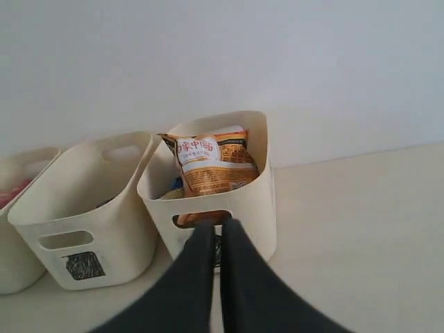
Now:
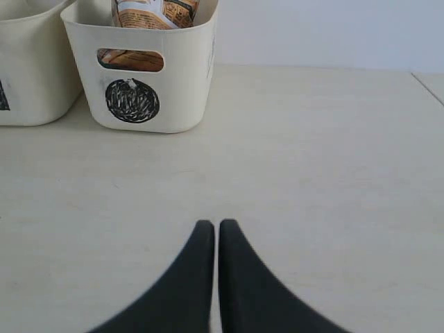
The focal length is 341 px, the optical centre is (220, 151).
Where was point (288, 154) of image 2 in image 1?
[377, 278]
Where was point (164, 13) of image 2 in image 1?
[222, 158]
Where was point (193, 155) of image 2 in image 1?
hidden
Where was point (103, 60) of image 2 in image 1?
[178, 221]
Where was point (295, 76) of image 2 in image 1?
[358, 168]
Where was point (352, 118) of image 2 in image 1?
[434, 215]
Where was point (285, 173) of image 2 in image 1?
[379, 307]
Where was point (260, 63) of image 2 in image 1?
[318, 160]
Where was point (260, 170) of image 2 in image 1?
[351, 306]
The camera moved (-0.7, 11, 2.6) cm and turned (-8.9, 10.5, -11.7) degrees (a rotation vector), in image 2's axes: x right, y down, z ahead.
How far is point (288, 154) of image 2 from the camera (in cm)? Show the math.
Same point in image 1: (377, 278)
Lens distortion: small
Corrected for the turn = (377, 278) rotated by (8.9, -10.5, 11.7) degrees = (281, 235)
Shift in y = 235 - 154 = 81 px
Pixels from centre = 235 - 151 = 84 px
Depth = (focal length * move down - pixels from centre * move ahead) / shift = (341 * 11 - 84 * 2.6) / 81 = (3751 - 218.4) / 81 = 3532.6 / 81 = 43.6 cm
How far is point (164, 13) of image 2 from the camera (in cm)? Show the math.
Same point in image 1: (222, 158)
Lens distortion: small
Corrected for the turn = (222, 158) rotated by (8.9, -10.5, 11.7) degrees = (163, 98)
Shift in y = 98 - 13 = 85 px
Pixels from centre = 98 - 151 = -53 px
Depth = (focal length * move down - pixels from centre * move ahead) / shift = (341 * 11 - (-53) * 2.6) / 85 = (3751 - (-137.8)) / 85 = 3888.8 / 85 = 45.8 cm
